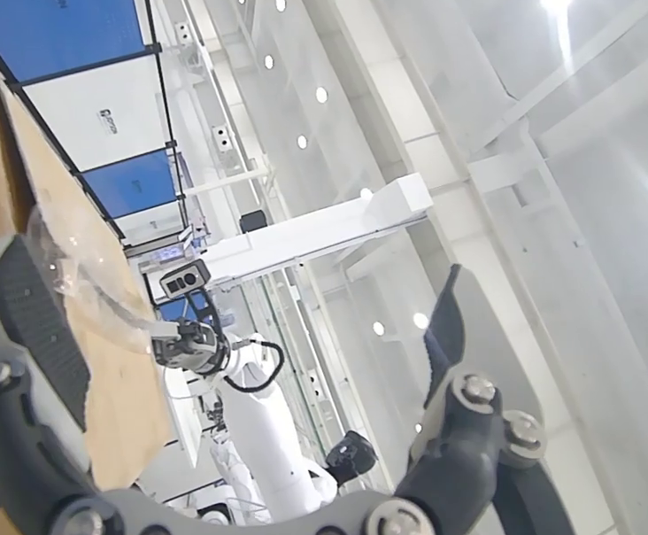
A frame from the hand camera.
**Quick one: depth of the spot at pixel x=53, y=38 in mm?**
~2233 millimetres

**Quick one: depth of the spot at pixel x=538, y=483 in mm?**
~86 millimetres

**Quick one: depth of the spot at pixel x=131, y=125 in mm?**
~3215 millimetres

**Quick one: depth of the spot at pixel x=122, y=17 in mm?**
~2284 millimetres

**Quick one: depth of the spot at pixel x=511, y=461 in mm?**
~87 millimetres

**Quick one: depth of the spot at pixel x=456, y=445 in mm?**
~78 millimetres

